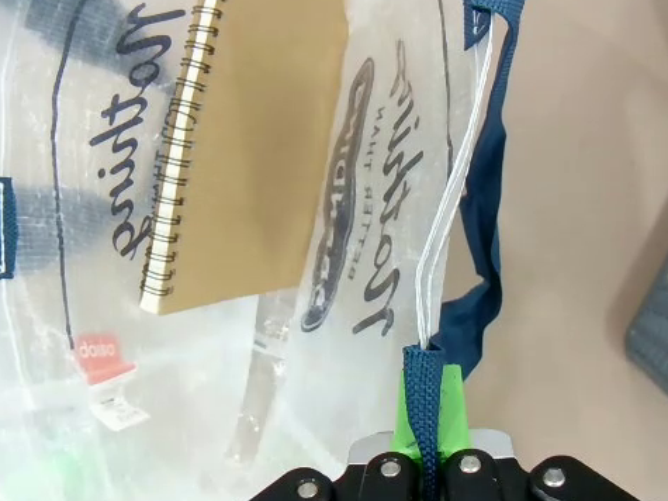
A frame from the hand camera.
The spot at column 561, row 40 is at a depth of 33 centimetres.
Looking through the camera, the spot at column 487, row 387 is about 33 centimetres away.
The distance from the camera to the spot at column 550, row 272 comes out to 33 centimetres.
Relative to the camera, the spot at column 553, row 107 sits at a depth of 33 centimetres.
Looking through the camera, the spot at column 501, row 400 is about 33 centimetres away.
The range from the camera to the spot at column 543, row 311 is 33 centimetres.
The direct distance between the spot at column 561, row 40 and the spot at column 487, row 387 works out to 26 centimetres.
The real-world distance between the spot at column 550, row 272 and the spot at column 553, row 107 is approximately 12 centimetres.
